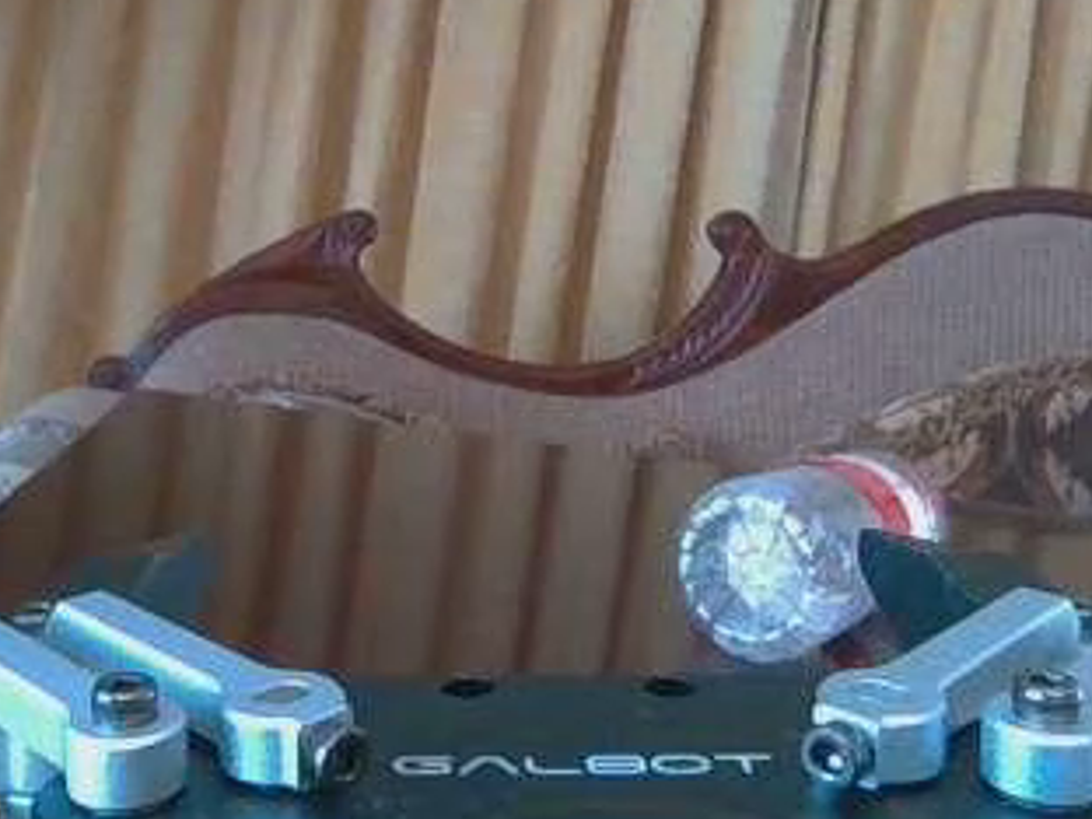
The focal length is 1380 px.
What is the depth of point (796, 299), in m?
2.061
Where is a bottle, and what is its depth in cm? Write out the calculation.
Location: (768, 537)
Edge pixels: (736, 479), (867, 610)
Size in pixels = sqrt((867 - 736)^2 + (610 - 479)^2) = 185 px
Physical size ≈ 6.6 cm
Distance from the camera = focal length * physical size / size in pixels = 1380 * 6.6 / 185 = 49.2 cm
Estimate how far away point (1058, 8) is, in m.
2.628
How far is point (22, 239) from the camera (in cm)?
250.8
